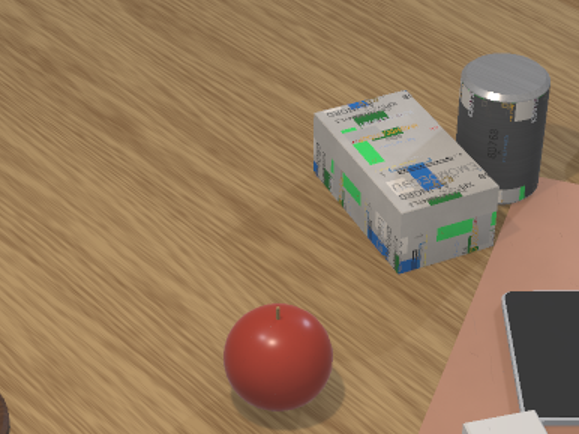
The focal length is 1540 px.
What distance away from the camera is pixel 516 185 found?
51.34 inches

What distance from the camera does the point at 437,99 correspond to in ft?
4.778

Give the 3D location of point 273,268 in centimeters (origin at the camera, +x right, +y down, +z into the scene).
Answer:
(-1.3, 4.1, 125.3)

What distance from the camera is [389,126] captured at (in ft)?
4.285

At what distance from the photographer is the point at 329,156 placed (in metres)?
1.317

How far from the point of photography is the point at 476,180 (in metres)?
1.243

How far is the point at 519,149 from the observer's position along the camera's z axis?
1282 mm

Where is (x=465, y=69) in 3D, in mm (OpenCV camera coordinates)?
(146, -122, 1286)

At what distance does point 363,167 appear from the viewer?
4.128ft

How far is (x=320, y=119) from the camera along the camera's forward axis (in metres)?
1.316
